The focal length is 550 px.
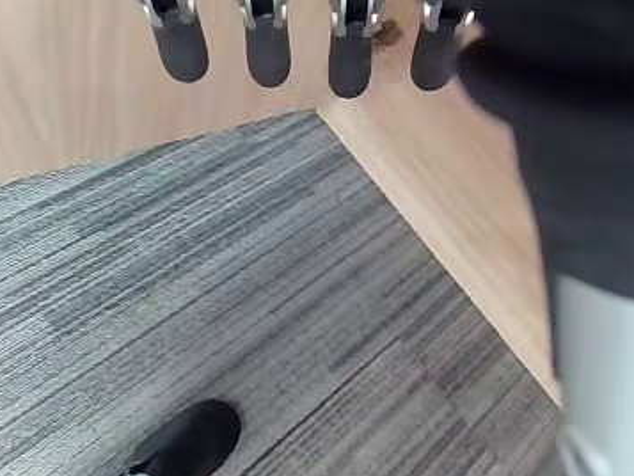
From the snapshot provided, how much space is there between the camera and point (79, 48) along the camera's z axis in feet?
1.211

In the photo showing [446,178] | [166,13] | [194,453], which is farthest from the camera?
[446,178]

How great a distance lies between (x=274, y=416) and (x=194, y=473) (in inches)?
3.62

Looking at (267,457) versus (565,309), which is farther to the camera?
(267,457)

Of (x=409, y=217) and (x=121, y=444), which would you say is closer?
(x=121, y=444)

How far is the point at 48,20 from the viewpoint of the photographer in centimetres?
33.4

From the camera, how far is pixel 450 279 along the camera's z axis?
2.208 feet

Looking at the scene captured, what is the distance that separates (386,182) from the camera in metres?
0.692

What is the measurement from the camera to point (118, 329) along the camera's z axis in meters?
0.537

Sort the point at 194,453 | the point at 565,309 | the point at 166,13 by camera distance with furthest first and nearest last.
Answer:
1. the point at 194,453
2. the point at 166,13
3. the point at 565,309

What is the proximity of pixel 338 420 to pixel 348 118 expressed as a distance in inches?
13.76

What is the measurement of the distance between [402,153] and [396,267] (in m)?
0.135

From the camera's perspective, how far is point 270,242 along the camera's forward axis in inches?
24.38

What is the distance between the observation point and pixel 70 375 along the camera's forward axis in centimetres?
51.3

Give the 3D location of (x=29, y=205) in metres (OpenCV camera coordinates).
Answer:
(-0.292, -0.033, 0.548)

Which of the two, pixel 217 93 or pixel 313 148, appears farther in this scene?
pixel 313 148

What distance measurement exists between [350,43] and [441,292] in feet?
1.715

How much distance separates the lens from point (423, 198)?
2.190 ft

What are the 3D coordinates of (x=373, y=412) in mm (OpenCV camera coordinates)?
(57, 178, 588)

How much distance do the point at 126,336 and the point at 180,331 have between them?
0.051m

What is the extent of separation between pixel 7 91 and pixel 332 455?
43.3 centimetres

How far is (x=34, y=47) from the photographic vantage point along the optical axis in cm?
34.8

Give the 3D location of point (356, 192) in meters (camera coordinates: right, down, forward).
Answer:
(0.047, -0.056, 0.678)
